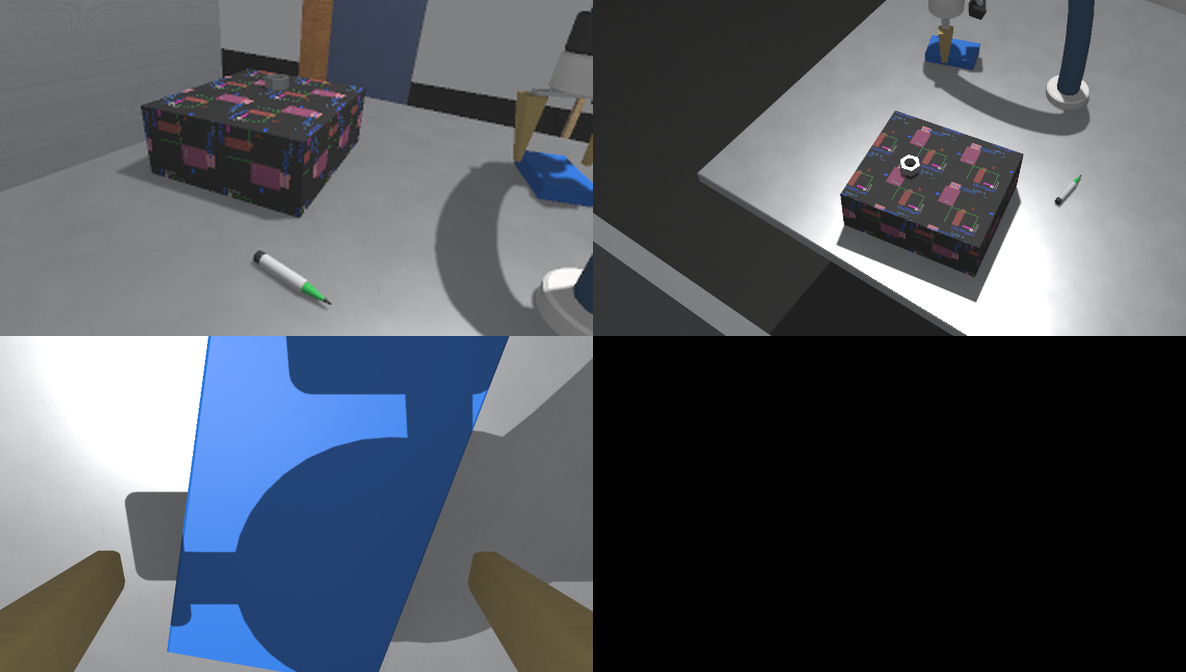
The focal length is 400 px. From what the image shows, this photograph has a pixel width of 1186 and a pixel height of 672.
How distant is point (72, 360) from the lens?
4.52 inches

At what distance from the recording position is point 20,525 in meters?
0.134

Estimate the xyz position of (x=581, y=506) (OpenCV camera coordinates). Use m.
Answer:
(0.093, 0.001, 0.131)

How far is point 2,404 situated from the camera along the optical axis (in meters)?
0.119

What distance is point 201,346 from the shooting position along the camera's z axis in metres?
0.113

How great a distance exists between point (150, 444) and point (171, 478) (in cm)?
1.2

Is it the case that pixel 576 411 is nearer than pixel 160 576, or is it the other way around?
pixel 576 411

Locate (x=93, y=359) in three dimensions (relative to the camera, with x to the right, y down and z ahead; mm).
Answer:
(-58, -41, 115)

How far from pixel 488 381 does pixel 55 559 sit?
14.4 centimetres

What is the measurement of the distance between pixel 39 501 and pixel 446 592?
14.2cm

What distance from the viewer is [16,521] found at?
134 mm

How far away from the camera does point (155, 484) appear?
0.129 metres

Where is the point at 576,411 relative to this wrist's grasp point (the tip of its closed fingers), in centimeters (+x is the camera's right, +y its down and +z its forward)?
(8.4, -4.6, 0.8)

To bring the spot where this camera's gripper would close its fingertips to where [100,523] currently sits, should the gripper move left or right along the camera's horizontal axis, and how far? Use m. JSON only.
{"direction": "left", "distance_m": 0.065}

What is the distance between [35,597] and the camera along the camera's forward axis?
0.280 ft

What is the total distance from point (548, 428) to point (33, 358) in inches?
6.02

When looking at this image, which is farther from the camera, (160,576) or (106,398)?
(160,576)

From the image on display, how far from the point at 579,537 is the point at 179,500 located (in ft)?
0.441

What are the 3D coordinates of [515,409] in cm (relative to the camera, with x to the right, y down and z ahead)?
(6.5, -2.8, 12.0)

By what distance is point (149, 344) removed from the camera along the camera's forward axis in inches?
4.46

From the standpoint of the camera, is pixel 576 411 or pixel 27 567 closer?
pixel 576 411

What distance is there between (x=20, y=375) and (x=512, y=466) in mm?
151

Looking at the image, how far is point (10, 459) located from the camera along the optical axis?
0.413ft

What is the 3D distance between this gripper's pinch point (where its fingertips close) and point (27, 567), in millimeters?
98
